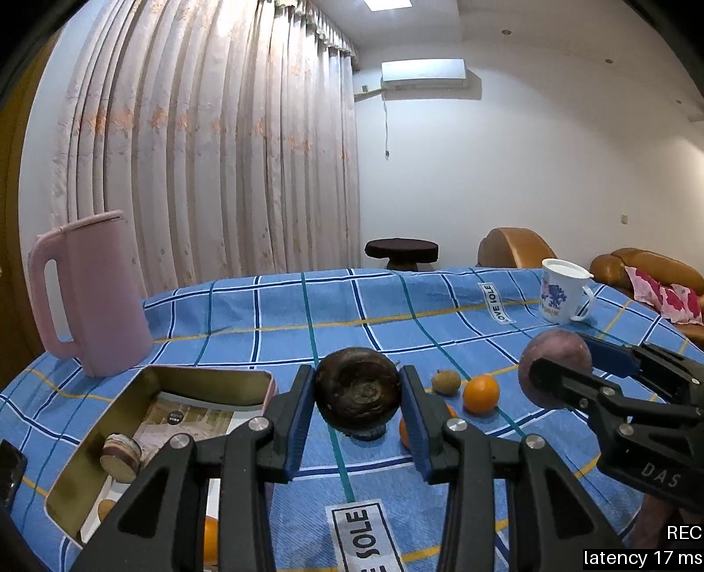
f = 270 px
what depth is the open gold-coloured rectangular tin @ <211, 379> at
0.22 meters

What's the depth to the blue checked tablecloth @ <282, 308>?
0.40 meters

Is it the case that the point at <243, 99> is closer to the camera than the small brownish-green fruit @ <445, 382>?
no

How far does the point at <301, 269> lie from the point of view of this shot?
1.82 meters

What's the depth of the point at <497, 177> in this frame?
2.07 meters

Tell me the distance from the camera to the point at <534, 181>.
1.94 meters

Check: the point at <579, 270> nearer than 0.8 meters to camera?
yes

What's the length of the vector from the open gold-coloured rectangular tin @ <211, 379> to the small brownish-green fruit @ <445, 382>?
0.22 meters

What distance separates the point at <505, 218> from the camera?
2.18 meters

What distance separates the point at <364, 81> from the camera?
2.07 meters

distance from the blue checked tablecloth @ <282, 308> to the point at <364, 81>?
2.82 meters

